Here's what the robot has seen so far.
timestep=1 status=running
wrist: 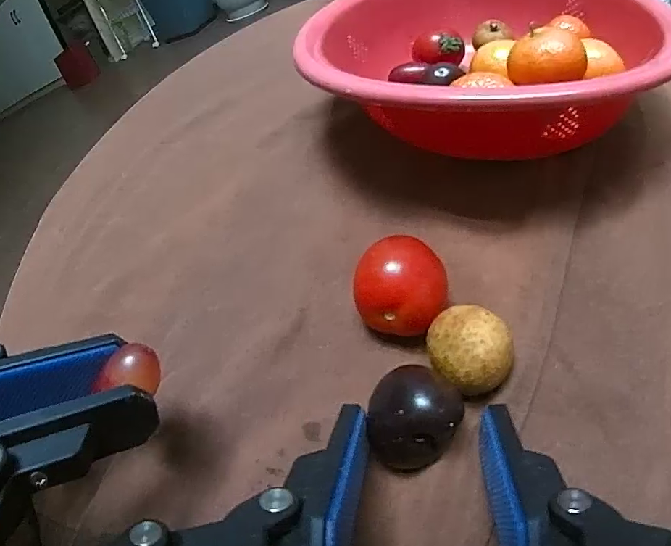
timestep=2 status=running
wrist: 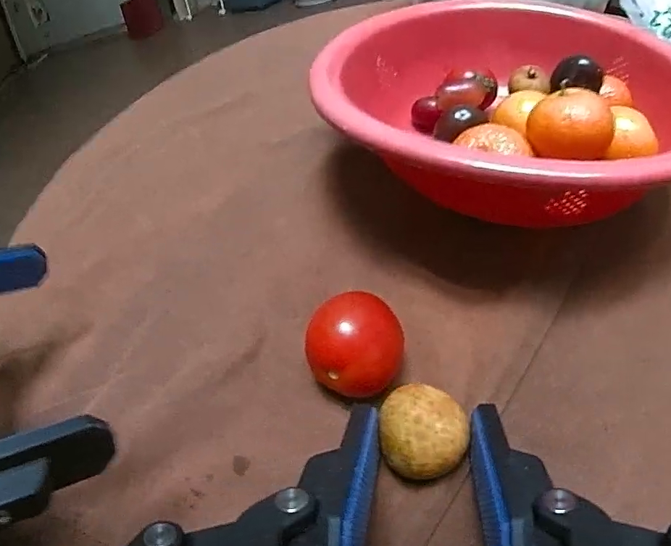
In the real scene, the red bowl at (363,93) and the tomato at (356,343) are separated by 13.3 cm, point to point.
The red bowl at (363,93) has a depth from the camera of 20.6 cm.
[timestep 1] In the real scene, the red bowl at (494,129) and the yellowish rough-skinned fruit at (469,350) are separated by 8.4 cm, point to point.
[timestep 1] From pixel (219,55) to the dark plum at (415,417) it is 43.6 cm.
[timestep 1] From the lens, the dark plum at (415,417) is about 11.0 cm away.
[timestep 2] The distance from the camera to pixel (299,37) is 41.7 cm.
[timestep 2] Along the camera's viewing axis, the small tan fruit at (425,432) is 11.0 cm out.
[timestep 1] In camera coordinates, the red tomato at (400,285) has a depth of 13.2 cm.
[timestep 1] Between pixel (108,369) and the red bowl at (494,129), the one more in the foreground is pixel (108,369).
